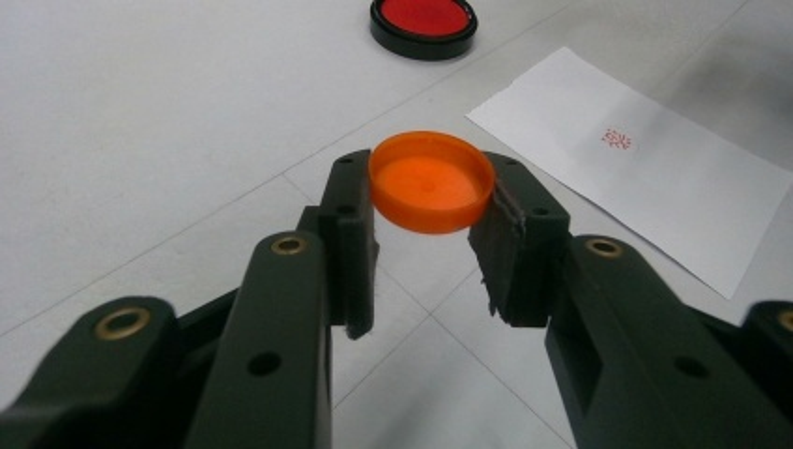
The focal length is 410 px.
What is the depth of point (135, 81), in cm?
21.0
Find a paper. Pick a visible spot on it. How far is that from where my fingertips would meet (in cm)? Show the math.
Where the fingertips would meet: pixel (414, 207), depth ≈ 10.8 cm
Paper: pixel (689, 189), depth ≈ 20.8 cm
Forward = object depth - fingertip depth = 20.8 - 10.8 = 10.0 cm
Right of the fingertips ≈ 14.6 cm
Down from the fingertips ≈ -1.3 cm
Distance = √(forward² + right² + down²) = √(10.0² + 14.6² + (-1.3)²) = 17.7 cm
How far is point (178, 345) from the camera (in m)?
0.063
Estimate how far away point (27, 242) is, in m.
0.153
